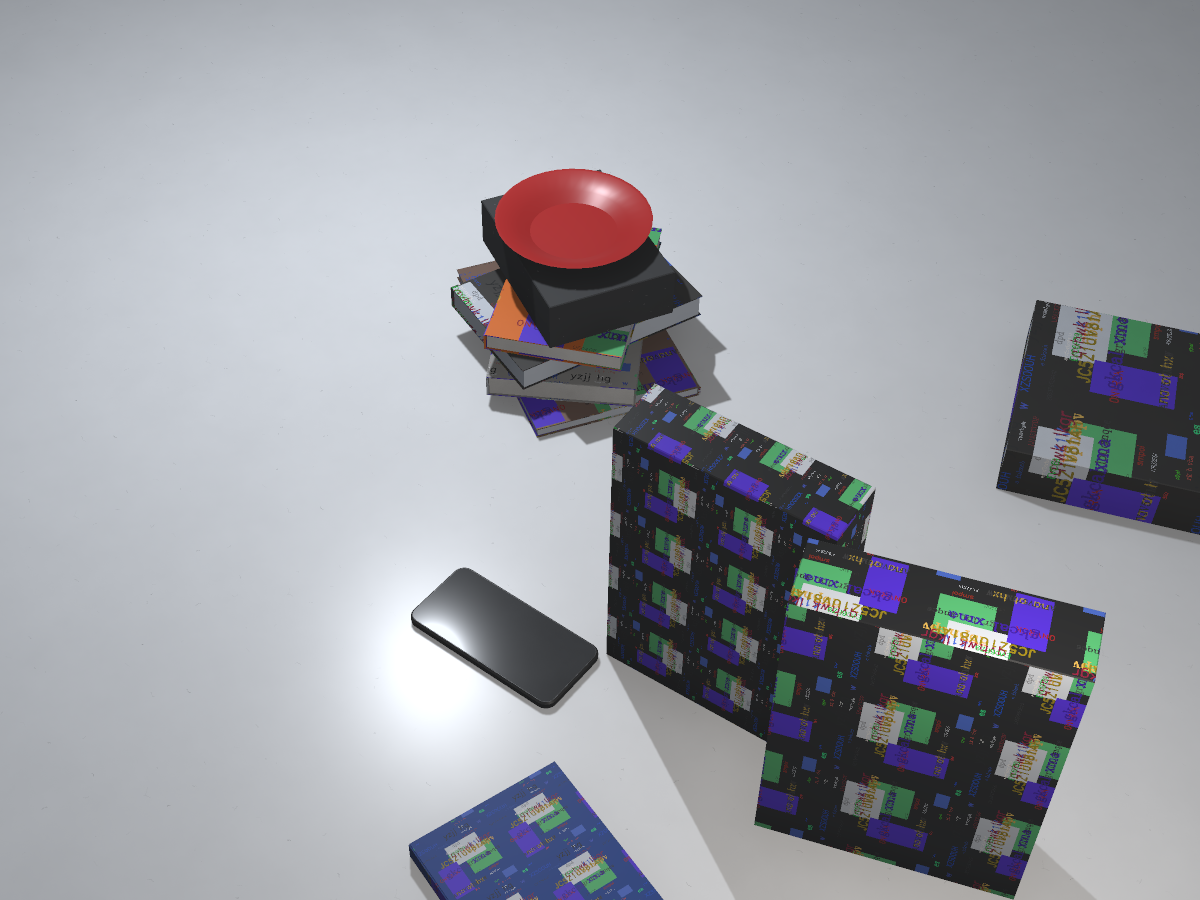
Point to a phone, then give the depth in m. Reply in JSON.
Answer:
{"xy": [505, 637], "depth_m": 1.409}

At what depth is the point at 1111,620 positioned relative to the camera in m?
1.441

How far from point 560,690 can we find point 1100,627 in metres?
0.452

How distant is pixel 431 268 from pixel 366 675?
502 millimetres

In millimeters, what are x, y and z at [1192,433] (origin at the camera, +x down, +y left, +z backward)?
(-14, -520, -1521)

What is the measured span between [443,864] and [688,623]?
25.4cm

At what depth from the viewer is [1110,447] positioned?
1.508 metres

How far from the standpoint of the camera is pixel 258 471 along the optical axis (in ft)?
5.061

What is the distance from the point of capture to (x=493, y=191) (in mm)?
1824

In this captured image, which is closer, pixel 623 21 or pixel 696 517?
pixel 696 517

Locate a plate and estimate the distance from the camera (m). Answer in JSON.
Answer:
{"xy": [573, 218], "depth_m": 1.592}

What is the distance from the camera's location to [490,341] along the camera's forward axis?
156.7cm

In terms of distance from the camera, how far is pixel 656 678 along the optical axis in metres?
1.387

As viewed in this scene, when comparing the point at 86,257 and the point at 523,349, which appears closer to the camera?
the point at 523,349

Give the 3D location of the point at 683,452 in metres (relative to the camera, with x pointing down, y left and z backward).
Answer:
(0.002, -0.058, -1.202)

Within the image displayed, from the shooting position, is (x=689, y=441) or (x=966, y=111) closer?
(x=689, y=441)

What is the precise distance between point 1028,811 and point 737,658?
0.243 metres

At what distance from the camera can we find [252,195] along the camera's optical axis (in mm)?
1813

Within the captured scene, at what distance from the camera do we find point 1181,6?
6.867 ft
